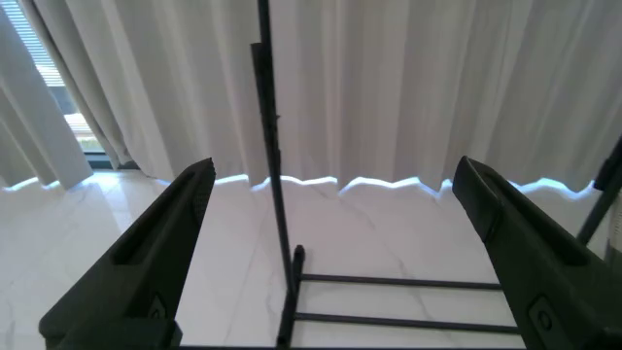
What distance separates point (102,206) from the camera in cm?
138 cm

Camera distance of point (301,17) in cm?
113 cm

For this image, determine the depth of point (458,218). In cm, please.
126 cm

Does point (224,253) or point (170,212) sit farther from the camera?
point (224,253)

